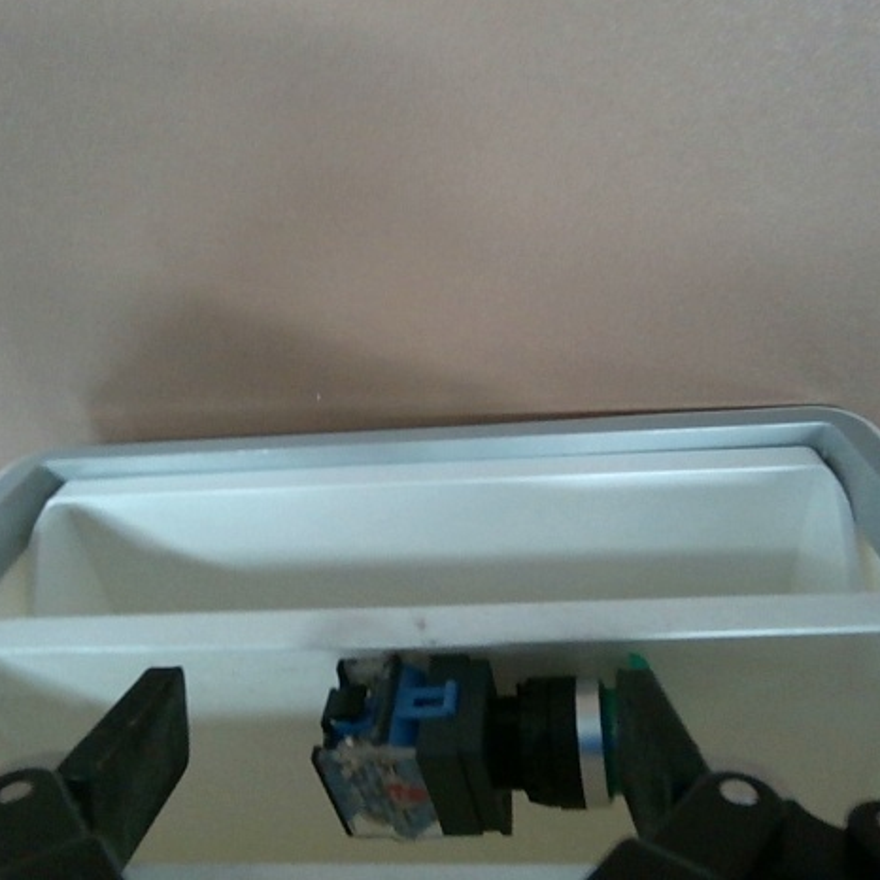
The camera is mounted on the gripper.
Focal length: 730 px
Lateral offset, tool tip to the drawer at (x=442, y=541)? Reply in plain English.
The left-right offset of the drawer with respect to the end effector is 0.008 metres right.
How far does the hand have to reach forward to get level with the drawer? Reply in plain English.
The forward distance from the fingertips along the approach axis to the drawer is 0.083 metres.
